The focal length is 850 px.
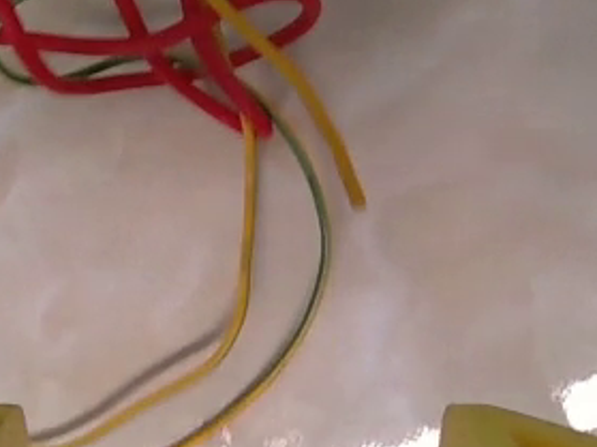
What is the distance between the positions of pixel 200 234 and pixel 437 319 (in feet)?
0.15

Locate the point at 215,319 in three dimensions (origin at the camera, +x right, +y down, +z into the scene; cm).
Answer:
(-1.6, 1.7, 15.7)

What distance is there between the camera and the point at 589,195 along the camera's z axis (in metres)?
0.15

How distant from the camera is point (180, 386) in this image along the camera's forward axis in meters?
0.16

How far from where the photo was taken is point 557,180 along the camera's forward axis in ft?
0.48

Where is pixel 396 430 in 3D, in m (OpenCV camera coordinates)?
(0.018, 0.037, 0.160)

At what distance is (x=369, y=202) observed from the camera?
150 mm

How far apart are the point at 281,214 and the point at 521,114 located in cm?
4.5

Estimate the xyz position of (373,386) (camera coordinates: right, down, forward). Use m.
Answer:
(0.013, 0.029, 0.158)

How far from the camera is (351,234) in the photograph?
0.15 m

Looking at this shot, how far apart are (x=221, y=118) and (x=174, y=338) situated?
43mm

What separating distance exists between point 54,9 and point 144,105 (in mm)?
24

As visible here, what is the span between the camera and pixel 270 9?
143mm

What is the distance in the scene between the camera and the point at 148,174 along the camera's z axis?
5.96 inches

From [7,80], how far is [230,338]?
0.06 metres

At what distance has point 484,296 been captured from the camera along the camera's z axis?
15.3cm

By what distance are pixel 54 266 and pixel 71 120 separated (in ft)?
0.09

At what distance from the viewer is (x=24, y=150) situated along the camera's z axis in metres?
0.15
